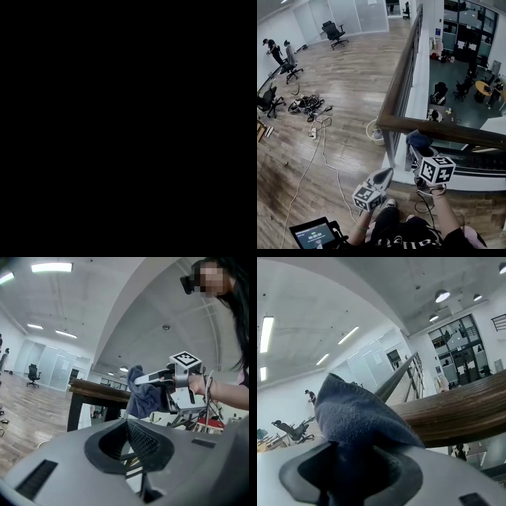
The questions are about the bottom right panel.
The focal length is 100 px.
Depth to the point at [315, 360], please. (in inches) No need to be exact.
250 in.
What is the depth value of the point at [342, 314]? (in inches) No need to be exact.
157 in.
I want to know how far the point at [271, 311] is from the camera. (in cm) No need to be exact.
157 cm.
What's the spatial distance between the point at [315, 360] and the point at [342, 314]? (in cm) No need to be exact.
422 cm.
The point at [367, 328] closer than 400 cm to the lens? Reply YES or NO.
NO.
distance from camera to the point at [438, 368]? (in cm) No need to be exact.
822 cm.
